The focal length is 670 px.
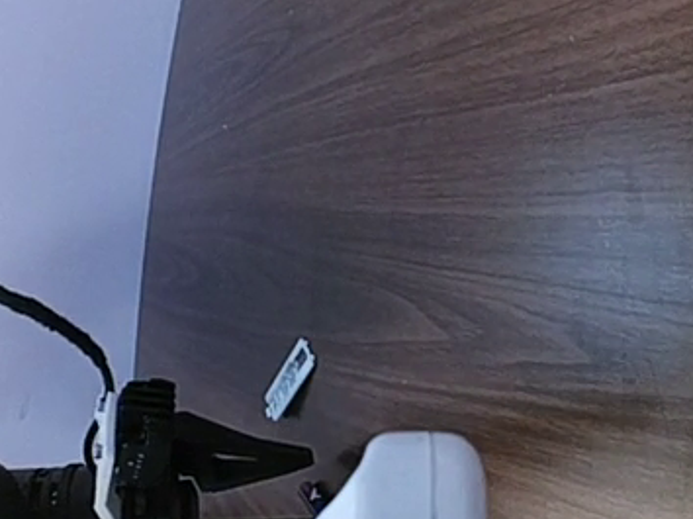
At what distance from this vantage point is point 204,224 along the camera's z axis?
617mm

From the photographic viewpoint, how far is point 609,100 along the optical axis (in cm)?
22.4

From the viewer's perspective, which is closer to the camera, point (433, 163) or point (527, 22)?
point (527, 22)

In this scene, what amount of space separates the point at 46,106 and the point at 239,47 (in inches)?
14.60

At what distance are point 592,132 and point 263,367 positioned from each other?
0.999 feet

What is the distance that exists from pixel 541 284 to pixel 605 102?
0.07 metres

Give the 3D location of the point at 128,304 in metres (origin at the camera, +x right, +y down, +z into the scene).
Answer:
(-0.296, 0.064, 0.871)

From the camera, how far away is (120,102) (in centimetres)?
85.2

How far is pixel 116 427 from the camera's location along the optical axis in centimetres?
26.8

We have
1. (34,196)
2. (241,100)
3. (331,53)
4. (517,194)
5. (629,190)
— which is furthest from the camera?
(34,196)

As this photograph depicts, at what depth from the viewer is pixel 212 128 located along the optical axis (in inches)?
24.69

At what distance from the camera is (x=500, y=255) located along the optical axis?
0.27 metres

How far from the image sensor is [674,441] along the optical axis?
189 millimetres

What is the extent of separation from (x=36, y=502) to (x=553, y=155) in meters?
0.31

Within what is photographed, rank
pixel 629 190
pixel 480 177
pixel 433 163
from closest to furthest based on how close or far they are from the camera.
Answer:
pixel 629 190, pixel 480 177, pixel 433 163

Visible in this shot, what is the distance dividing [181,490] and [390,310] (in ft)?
0.54

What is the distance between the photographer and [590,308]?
0.23 metres

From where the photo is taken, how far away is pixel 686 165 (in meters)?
0.19

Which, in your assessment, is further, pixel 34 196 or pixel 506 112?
pixel 34 196

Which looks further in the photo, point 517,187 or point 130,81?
point 130,81

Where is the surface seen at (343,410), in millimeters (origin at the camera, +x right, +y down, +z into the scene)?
(-2, 84, 366)

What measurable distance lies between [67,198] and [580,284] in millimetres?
755

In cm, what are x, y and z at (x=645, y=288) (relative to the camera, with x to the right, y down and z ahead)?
(9.9, 1.1, 20.6)
